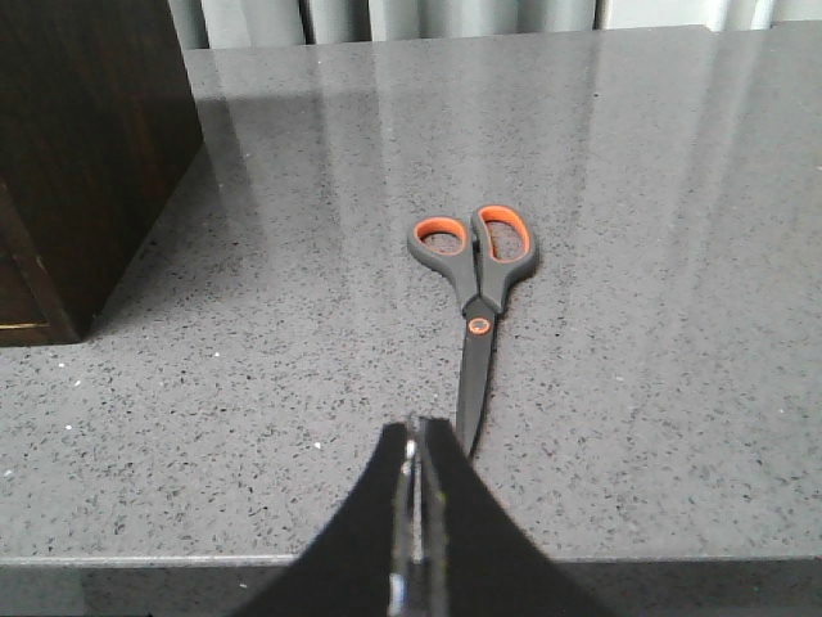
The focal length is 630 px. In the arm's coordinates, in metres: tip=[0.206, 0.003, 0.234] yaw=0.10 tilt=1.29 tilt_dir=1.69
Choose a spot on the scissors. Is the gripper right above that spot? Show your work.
Scissors: pixel (480, 273)
Going straight down, the gripper lands: below the picture
Gap right in the picture ≈ 0.031 m
Gap up in the picture ≈ 0.223 m
Picture right, in the arm's axes = (cos(yaw), sin(yaw)) = (cos(0.10), sin(0.10)) = (0.995, 0.100)
Picture up, in the arm's axes = (-sin(yaw), cos(yaw)) = (-0.100, 0.995)
Move = gap right · picture right + gap up · picture up = 0.031 · (0.995, 0.100) + 0.223 · (-0.100, 0.995) = (0.009, 0.225) m
Target = tip + move = (0.206, 0.003) + (0.009, 0.225) = (0.215, 0.228) m
Length of the move = √(0.009² + 0.225²) = 0.225 m
Lined up (within 0.02 m)? 0.225 ≥ 0.02, so no
